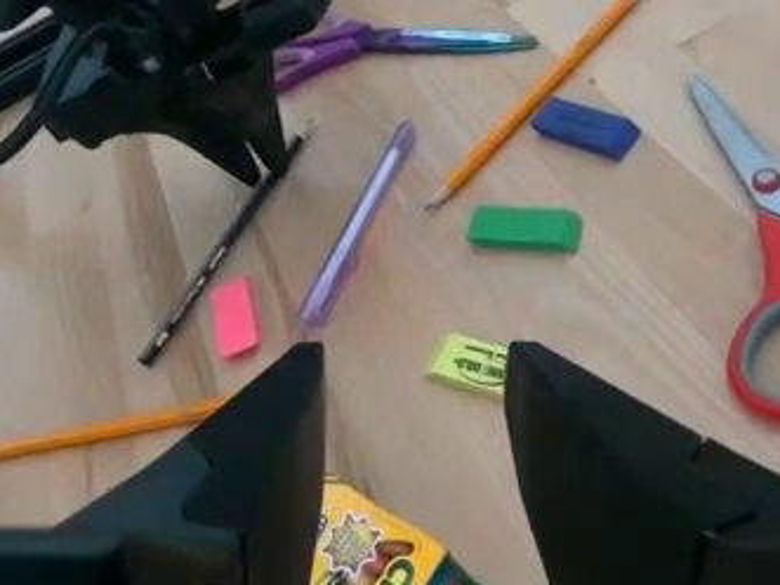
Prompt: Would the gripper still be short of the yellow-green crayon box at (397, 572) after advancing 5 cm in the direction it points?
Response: yes

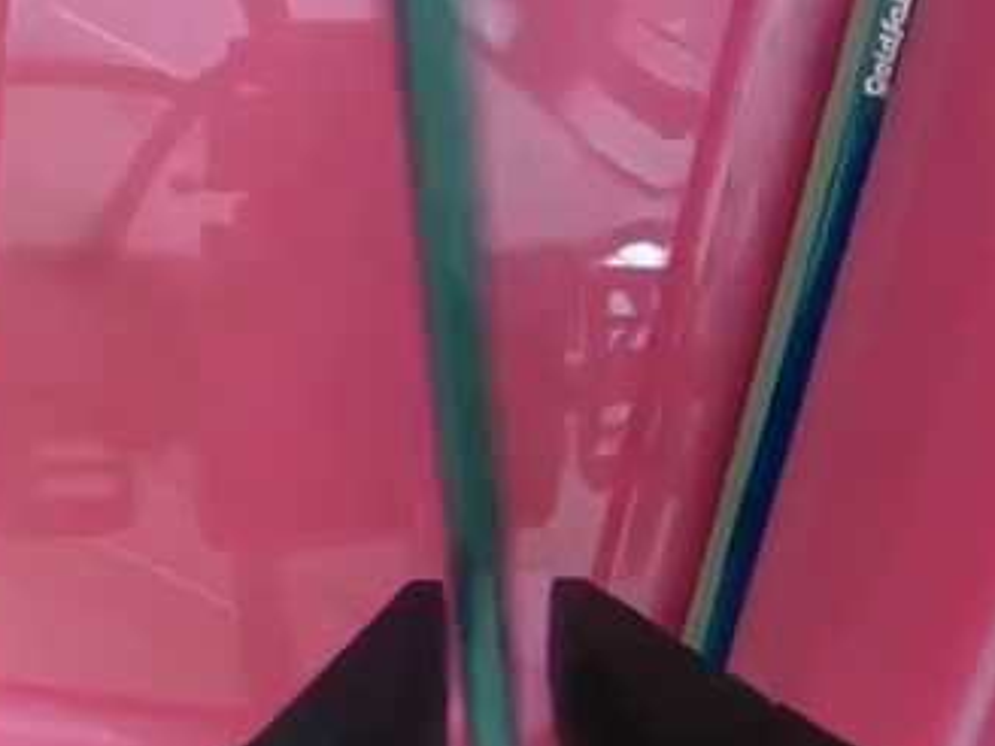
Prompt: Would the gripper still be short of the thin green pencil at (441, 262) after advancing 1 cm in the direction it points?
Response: yes

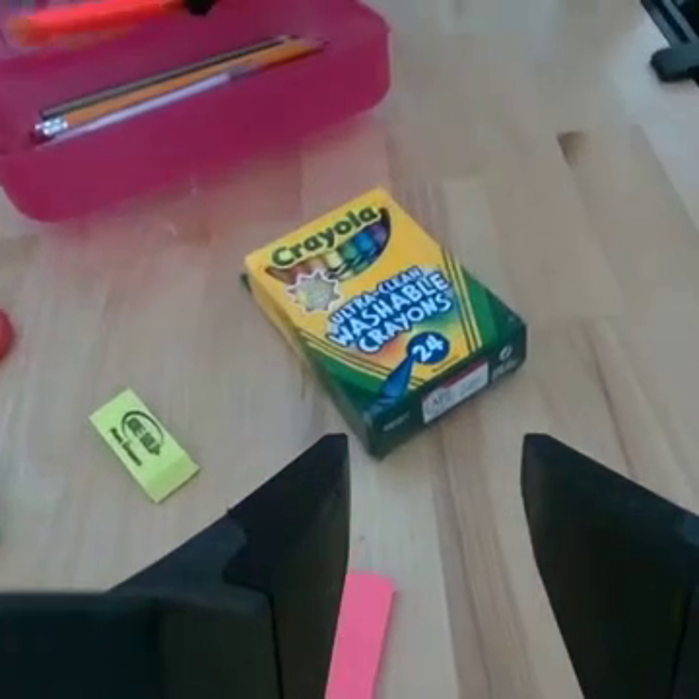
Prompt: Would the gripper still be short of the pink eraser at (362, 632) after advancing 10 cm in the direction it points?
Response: no

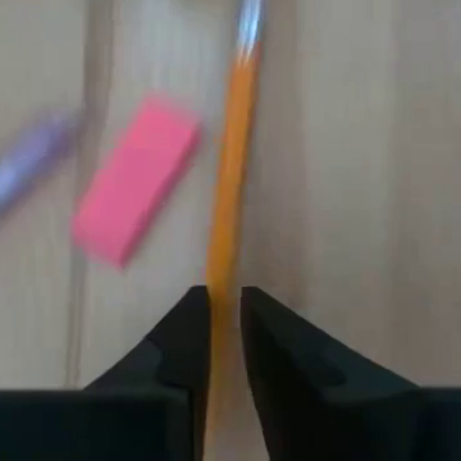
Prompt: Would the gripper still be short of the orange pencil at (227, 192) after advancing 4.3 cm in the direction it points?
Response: no

